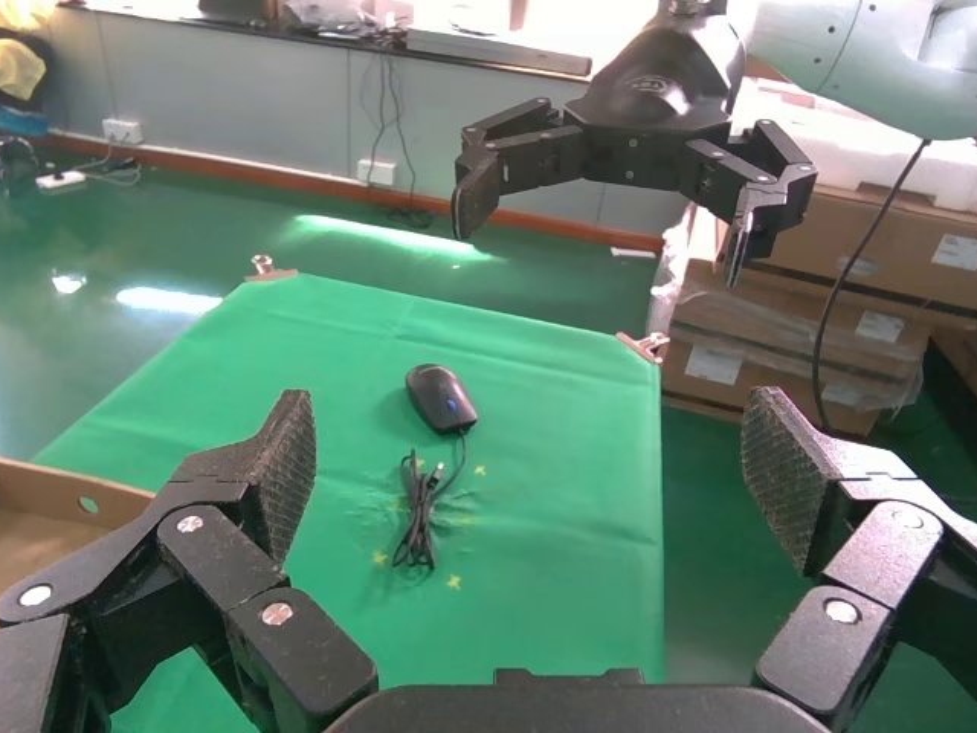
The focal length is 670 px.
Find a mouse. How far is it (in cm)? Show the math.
Location: (435, 388)
Endpoints: (419, 411), (463, 386)
Apparent span = sqrt((463 - 419)**2 + (411 - 386)**2) = 51 px
True span ~ 5.7 cm
Distance = focal length * true span / apparent span = 670 * 5.7 / 51 = 74.9 cm
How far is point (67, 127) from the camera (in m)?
3.222
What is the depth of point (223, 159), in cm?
316.0
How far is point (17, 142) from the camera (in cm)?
302.5
